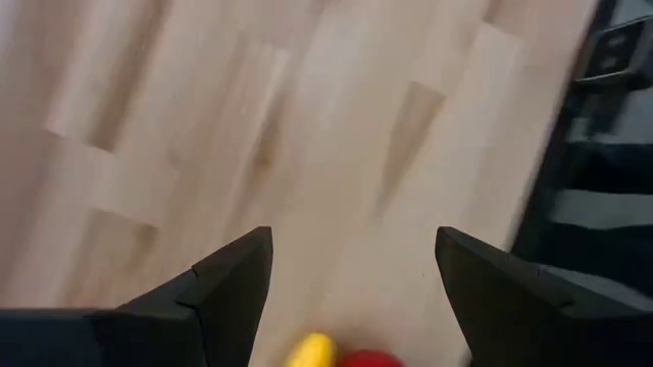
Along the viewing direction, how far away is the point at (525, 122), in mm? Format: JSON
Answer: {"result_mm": 284}
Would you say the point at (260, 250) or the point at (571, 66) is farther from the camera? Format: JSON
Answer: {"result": "point at (571, 66)"}
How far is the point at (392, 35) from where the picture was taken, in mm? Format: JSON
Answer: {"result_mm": 257}
